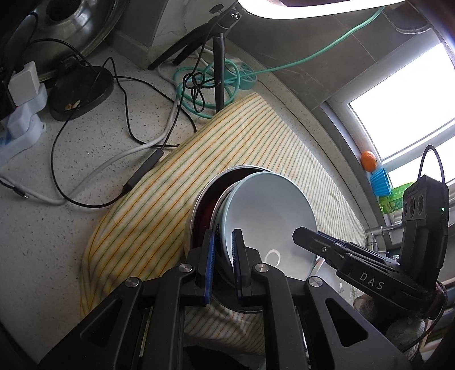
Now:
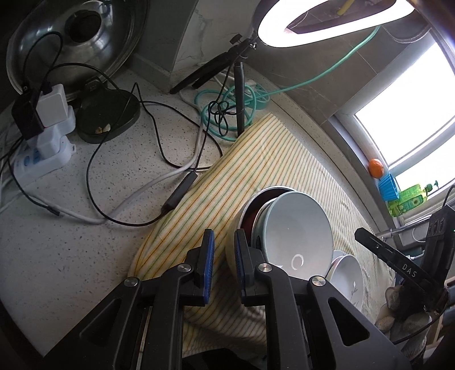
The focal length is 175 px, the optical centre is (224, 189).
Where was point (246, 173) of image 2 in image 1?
[221, 152]
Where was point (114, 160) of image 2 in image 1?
[80, 137]
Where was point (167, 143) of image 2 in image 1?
[137, 119]
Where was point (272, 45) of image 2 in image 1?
[256, 14]
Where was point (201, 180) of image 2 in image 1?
[167, 158]
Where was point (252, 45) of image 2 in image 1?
[234, 15]
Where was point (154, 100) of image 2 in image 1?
[129, 76]
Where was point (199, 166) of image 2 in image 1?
[168, 143]
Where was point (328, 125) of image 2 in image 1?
[320, 111]
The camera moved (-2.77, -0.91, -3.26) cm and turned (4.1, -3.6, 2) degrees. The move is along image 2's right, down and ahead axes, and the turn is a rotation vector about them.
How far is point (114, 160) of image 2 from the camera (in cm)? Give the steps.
Same point in image 1: (80, 137)
Lens distortion: too large to triangulate
Depth: about 23.0 cm
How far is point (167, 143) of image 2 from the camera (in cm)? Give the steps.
Same point in image 1: (137, 119)
Lens distortion: too large to triangulate
Depth: about 28.2 cm
